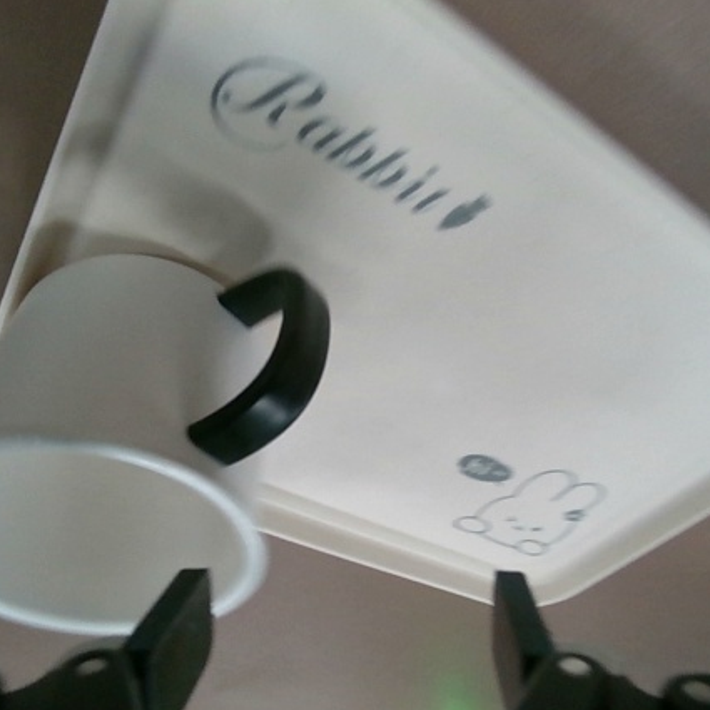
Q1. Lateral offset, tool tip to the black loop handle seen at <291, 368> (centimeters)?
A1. Left: 1.4 cm

